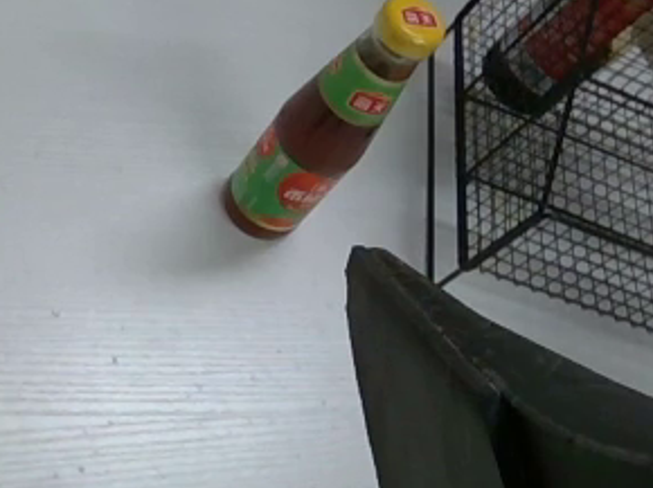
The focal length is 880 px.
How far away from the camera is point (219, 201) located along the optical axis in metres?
0.55

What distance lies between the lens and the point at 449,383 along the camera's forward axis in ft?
0.31

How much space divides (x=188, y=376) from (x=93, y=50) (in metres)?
0.23

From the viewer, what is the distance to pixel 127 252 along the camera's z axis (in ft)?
1.66

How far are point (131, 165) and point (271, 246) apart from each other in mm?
101

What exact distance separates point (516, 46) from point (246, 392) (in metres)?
0.31

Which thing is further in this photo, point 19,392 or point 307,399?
point 307,399

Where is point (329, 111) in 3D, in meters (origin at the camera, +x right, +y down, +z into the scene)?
(0.001, -0.069, 0.459)

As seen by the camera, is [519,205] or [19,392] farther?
[519,205]

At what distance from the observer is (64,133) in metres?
0.52

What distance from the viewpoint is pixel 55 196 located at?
0.50 metres

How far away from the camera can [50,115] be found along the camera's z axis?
0.52 metres

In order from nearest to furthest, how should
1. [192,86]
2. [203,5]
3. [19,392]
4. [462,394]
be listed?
[462,394]
[19,392]
[192,86]
[203,5]

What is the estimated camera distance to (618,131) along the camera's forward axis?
0.78 m

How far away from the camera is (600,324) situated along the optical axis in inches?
25.92

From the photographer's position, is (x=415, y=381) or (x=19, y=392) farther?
(x=19, y=392)

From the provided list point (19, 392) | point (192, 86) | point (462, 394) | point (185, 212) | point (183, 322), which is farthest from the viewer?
point (192, 86)

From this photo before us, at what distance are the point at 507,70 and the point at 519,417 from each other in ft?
1.93

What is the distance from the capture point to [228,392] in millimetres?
497

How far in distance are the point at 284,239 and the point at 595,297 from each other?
0.24 m

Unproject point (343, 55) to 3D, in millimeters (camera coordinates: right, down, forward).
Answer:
(8, -96, 446)

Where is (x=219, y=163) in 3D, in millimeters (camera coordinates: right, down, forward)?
(-70, -53, 567)

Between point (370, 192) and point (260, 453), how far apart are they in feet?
0.68
